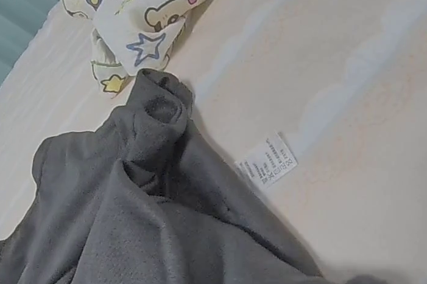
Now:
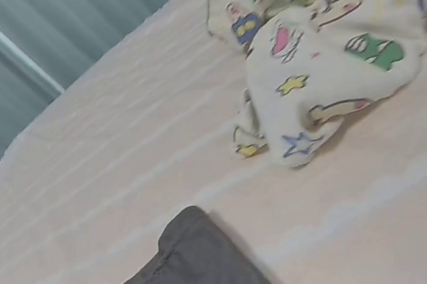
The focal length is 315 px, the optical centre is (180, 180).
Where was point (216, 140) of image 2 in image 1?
[91, 97]
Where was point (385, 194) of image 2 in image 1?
[232, 52]
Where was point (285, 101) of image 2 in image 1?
[120, 15]
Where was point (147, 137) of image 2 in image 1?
[37, 128]
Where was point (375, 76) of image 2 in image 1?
out of view
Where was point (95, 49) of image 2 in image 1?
out of view
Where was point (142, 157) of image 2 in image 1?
[35, 145]
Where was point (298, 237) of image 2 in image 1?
hidden
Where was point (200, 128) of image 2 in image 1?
[78, 94]
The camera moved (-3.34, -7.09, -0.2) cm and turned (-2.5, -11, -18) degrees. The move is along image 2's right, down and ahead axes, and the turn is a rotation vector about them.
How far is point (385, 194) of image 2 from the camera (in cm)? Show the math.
In image 1: (232, 52)
Lens distortion: too large to triangulate
Depth by eye ≈ 16.1 cm
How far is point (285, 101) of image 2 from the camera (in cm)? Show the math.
In image 1: (120, 15)
Lens distortion: too large to triangulate
Depth by eye ≈ 19.7 cm
